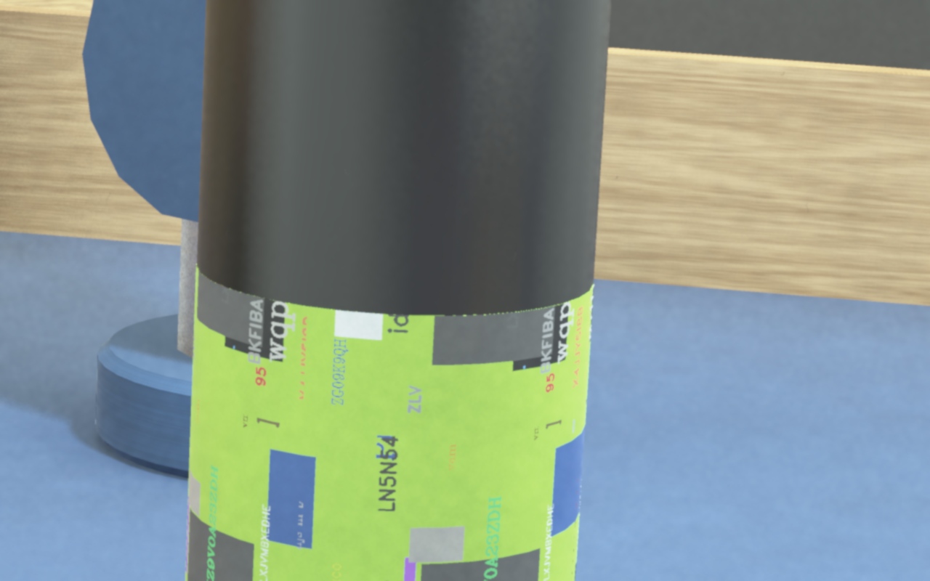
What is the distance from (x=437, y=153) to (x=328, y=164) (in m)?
0.023

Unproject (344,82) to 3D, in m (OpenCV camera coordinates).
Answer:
(-0.025, -0.043, 0.628)

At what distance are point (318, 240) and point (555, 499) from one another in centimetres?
8.1

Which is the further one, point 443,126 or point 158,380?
point 158,380

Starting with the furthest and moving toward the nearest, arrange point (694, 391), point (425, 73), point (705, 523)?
point (694, 391)
point (705, 523)
point (425, 73)

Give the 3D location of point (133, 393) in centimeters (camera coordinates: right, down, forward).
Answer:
(-11.7, 3.6, 107.7)

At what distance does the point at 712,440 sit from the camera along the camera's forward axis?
116.2cm

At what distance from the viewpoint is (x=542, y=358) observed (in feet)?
2.142

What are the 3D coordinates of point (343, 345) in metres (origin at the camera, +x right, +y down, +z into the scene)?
(-0.025, 0.011, 0.639)

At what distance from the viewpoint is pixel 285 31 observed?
63.1 cm

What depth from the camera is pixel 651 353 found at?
51.14 inches

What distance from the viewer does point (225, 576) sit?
2.178 ft

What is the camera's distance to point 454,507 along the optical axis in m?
0.648

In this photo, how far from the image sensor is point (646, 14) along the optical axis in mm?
1890

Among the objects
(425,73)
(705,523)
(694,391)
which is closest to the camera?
(425,73)

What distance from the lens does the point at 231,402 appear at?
656 millimetres

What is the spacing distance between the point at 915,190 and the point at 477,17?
2.674ft

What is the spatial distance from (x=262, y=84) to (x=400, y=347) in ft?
0.203

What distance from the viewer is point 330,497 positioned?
646 mm

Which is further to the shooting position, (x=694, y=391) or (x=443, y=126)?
(x=694, y=391)

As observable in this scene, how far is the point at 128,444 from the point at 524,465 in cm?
44.7

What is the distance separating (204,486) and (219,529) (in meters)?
0.011

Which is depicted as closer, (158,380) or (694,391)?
(158,380)
